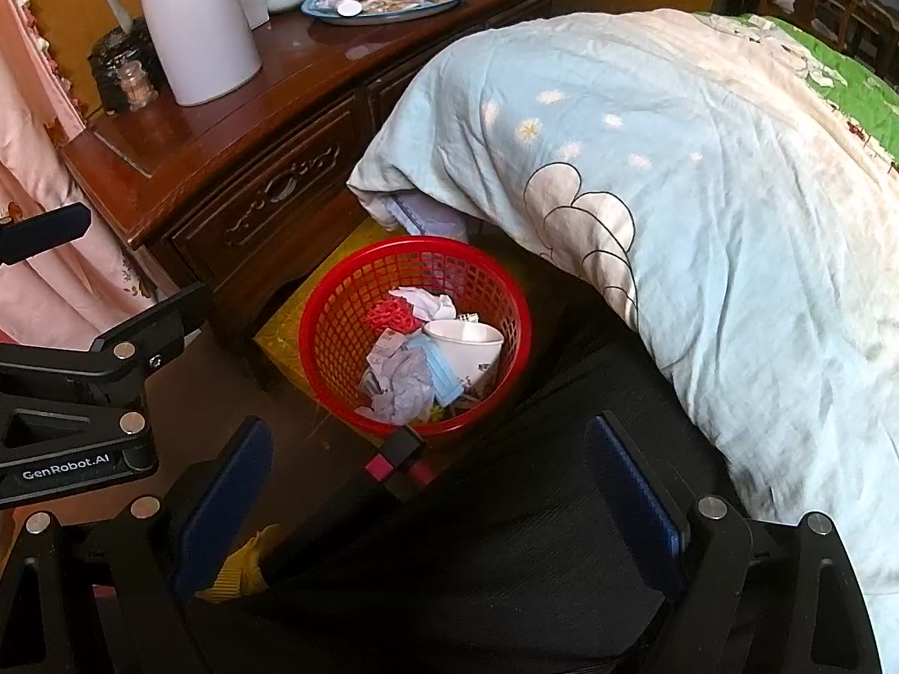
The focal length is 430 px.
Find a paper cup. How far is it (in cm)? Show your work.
Position in the image: (471, 345)
Edges: (449, 364), (497, 330)
Apparent size = sqrt((497 - 449)^2 + (364 - 330)^2) = 59 px
True size ≈ 6.1 cm
Depth = focal length * true size / apparent size = 430 * 6.1 / 59 = 44.5 cm
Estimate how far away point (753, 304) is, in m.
0.171
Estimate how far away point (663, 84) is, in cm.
26.6
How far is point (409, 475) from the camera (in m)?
0.288
